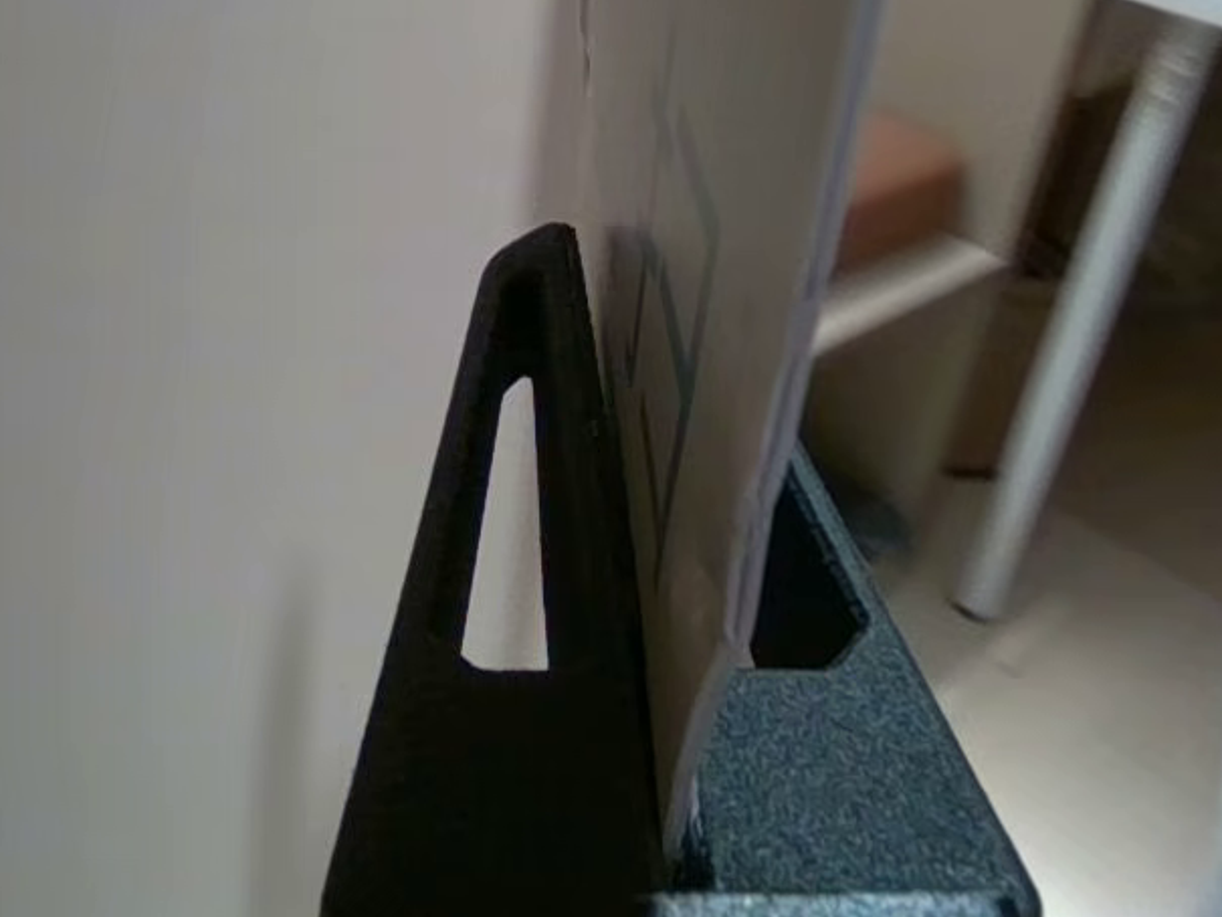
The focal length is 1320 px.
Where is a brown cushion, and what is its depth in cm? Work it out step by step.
Position in the image: (903, 202)
Edges: (894, 254), (916, 124)
Span in the image = √((916 − 894)² + (254 − 124)²) = 132 px
Physical span ≈ 12.7 cm
Depth = focal length × physical span / span in the image = 1320 × 12.7 / 132 = 127.0 cm
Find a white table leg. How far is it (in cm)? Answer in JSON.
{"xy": [1182, 57], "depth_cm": 105.6}
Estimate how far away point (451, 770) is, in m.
0.080
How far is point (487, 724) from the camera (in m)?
0.083
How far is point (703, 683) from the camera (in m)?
0.077
